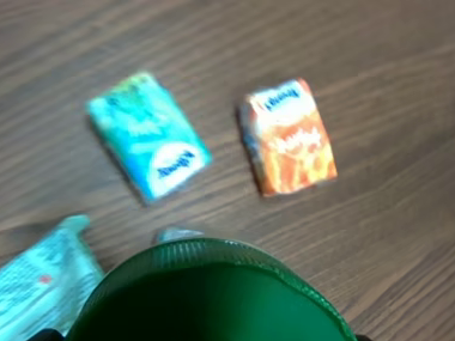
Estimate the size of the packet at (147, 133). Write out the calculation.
Actual size ~ 7.4 cm
Edge pixels: (116, 86), (181, 184)
Size in the image = sqrt((181 - 116)**2 + (184 - 86)**2) = 118 px
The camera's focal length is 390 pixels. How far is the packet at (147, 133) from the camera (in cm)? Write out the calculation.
Distance from the camera = focal length * actual size / size in the image = 390 * 7.4 / 118 = 24.5 cm
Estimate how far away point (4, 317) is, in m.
0.23
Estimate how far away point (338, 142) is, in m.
0.32
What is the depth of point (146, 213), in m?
0.27
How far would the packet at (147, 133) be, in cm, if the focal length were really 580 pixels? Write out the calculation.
Distance from the camera = focal length * actual size / size in the image = 580 * 7.4 / 118 = 36.4 cm
